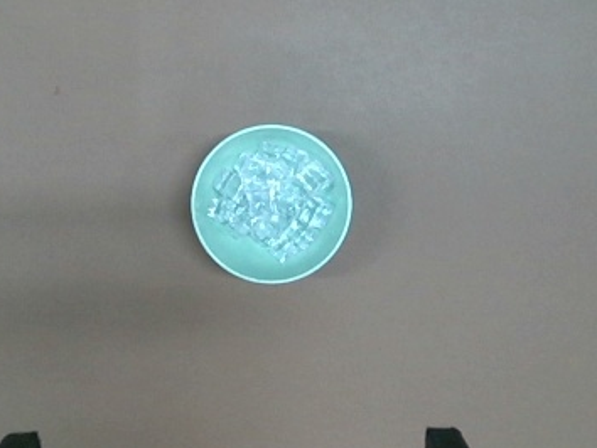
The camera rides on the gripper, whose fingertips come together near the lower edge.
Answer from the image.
Give the straight-line distance between the slippery ice and the tool tip.
[a] 9.7 in
[b] 16.4 in
[c] 27.6 in
[b] 16.4 in

